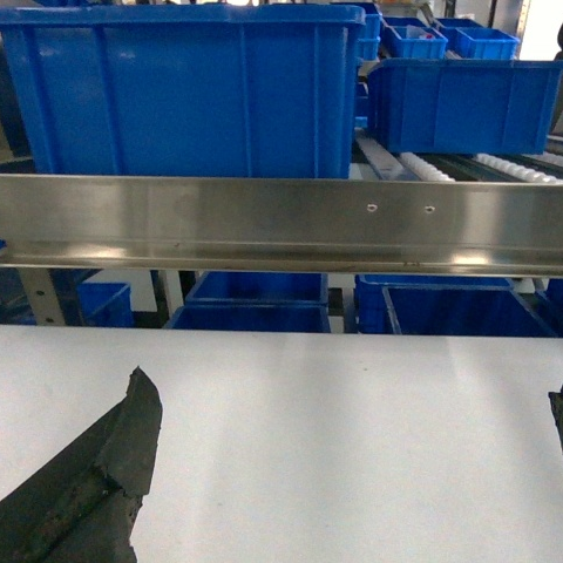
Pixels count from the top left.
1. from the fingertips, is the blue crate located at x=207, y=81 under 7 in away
No.
